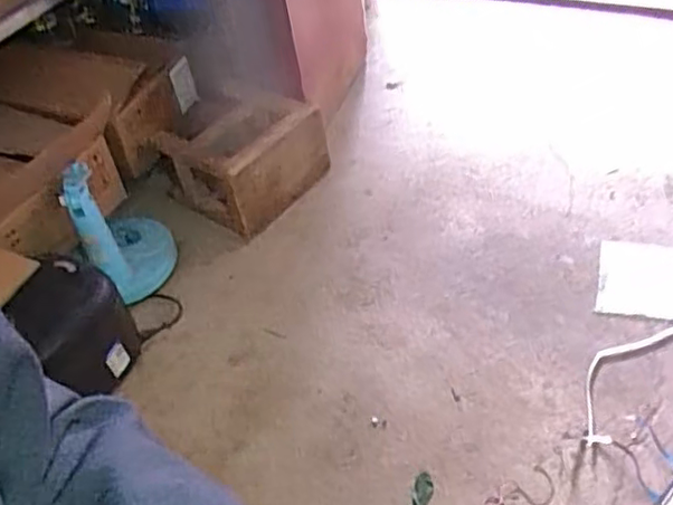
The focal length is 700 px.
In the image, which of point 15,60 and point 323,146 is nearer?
point 15,60

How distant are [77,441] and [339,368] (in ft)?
2.981

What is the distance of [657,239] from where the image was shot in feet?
4.643

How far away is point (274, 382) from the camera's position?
48.72 inches

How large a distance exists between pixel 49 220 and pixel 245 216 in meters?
0.387

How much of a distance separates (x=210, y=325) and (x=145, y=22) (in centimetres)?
76.9

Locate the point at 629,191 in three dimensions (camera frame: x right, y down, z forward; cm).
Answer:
(63.4, -13.2, 152.1)

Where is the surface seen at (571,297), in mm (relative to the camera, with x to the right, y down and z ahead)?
(441, 85, 1319)

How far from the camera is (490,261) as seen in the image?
141.7 centimetres

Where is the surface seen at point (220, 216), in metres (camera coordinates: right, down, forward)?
(-0.246, -0.077, 1.498)

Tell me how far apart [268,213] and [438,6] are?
1.073 m

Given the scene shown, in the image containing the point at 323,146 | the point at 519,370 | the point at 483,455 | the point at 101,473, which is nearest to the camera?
the point at 101,473

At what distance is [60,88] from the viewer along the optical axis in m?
1.322

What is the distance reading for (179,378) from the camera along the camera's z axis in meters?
1.258

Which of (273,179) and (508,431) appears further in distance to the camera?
(273,179)

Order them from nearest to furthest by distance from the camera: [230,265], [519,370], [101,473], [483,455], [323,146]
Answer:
[101,473], [483,455], [519,370], [230,265], [323,146]

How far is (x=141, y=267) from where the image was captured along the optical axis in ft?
4.494

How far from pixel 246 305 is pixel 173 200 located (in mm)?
313

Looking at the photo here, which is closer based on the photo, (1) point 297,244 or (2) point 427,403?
(2) point 427,403

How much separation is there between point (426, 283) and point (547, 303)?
22.9cm

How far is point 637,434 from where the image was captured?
43.02 inches

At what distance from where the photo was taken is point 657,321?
1251 mm

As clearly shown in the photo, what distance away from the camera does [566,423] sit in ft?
3.653
